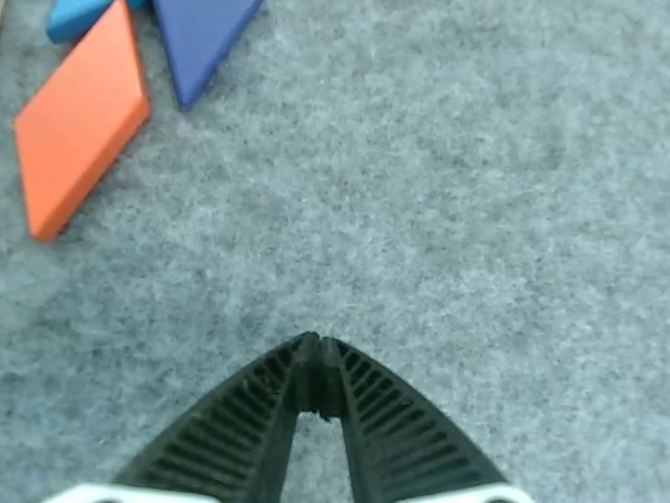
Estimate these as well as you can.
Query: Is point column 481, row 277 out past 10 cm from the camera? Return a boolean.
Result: True
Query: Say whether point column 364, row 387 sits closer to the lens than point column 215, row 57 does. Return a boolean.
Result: True
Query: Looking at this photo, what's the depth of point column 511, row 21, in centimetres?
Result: 16.2
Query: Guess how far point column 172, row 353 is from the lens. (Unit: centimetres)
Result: 13.5
